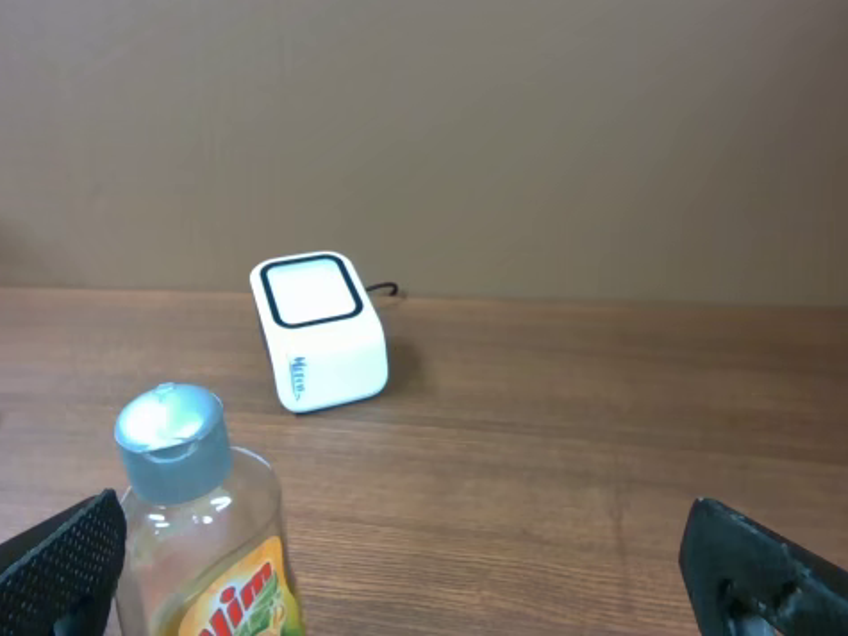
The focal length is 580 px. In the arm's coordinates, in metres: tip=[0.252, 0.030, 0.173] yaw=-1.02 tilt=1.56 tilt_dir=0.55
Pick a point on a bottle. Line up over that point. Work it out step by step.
Bottle: at (207, 576)
Going straight down, the gripper lands: below the image
Offset right in the image ~ -0.063 m
Offset up in the image ~ 0.056 m
Image right, in the arm's axes = (cos(yaw), sin(yaw)) = (cos(-1.02), sin(-1.02)) = (0.523, -0.852)
Image up, in the arm's axes = (-sin(yaw), cos(yaw)) = (0.852, 0.523)
Move = offset right * image right + offset up * image up = -0.063 * (0.523, -0.852) + 0.056 * (0.852, 0.523) = (0.015, 0.083) m
New position = tip + move = (0.252, 0.030) + (0.015, 0.083) = (0.267, 0.113) m
Length of the move = sqrt(0.015**2 + 0.083**2) = 0.084 m
Lined up before moving (within 0.02 m)? 0.084 >= 0.02, so no
